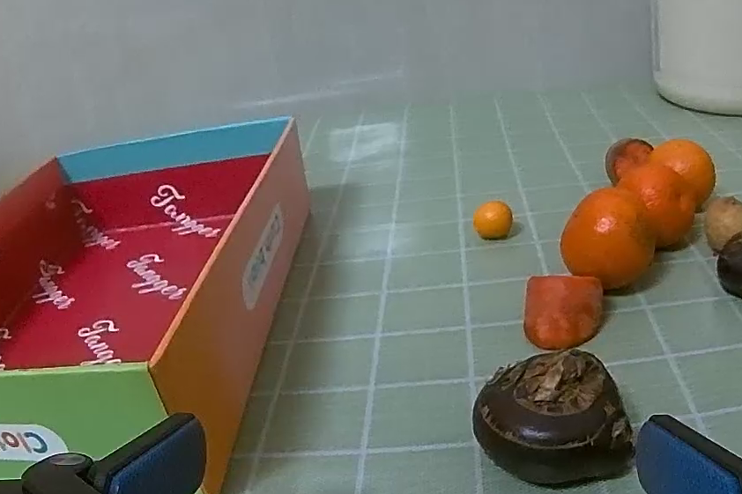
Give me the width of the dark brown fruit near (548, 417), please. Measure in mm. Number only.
45
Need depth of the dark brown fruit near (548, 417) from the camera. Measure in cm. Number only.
18
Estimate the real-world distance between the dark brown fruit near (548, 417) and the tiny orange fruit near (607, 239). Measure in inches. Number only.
4
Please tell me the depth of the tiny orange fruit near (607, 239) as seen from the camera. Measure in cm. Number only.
26
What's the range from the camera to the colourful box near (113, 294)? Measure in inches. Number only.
13
